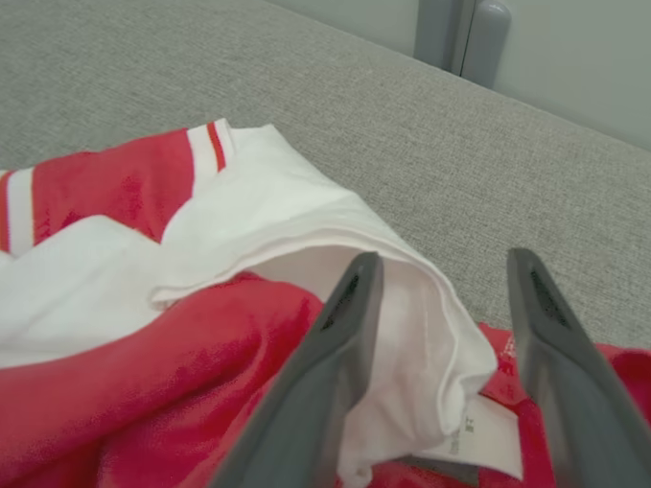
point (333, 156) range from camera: 22.4 centimetres
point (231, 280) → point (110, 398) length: 4.1 centimetres
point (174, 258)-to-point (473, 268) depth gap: 2.5 centimetres
